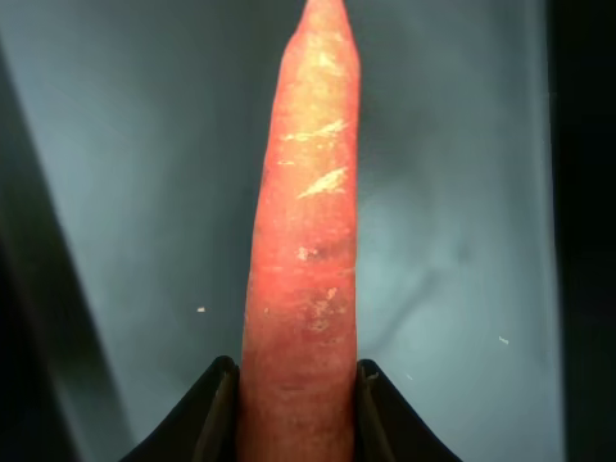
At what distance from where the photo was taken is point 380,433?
64mm

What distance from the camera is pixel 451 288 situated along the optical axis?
0.446 ft

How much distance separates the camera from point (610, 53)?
4.99 inches

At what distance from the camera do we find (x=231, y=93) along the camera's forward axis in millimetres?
113

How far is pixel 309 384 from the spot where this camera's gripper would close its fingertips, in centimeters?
1.7

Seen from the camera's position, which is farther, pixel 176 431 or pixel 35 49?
pixel 35 49

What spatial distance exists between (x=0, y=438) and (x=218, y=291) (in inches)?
3.09

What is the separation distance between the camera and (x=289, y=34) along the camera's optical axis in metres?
0.11

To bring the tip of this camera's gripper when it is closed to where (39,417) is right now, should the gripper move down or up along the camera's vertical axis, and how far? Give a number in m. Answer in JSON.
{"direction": "down", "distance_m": 0.022}

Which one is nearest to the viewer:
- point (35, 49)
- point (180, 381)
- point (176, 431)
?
point (176, 431)

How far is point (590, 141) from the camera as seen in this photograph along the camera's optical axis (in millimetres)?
132

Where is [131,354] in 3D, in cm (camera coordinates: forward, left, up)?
(12.3, 5.3, -3.7)

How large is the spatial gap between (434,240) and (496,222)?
0.02 metres

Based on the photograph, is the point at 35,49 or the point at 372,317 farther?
the point at 372,317

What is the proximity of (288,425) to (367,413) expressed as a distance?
1.5cm

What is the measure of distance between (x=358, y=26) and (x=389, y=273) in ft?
0.24

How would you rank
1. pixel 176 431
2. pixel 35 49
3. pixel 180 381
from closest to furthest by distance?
pixel 176 431
pixel 35 49
pixel 180 381

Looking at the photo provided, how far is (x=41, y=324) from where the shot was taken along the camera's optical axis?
0.12m

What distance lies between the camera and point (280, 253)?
8.6 centimetres

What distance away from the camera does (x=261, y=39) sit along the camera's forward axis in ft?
0.36

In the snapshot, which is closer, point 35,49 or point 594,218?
point 35,49

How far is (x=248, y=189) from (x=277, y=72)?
1.30 inches

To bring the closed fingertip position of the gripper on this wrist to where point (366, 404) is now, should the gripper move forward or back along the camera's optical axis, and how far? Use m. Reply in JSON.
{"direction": "back", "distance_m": 0.022}

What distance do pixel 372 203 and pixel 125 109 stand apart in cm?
7.4

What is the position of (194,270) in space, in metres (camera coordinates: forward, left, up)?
(0.121, 0.033, -0.011)

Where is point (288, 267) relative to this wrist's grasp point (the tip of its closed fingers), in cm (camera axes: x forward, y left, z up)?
(-1.0, 0.0, 2.7)

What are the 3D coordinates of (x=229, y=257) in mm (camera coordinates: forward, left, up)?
(122, 23, -8)
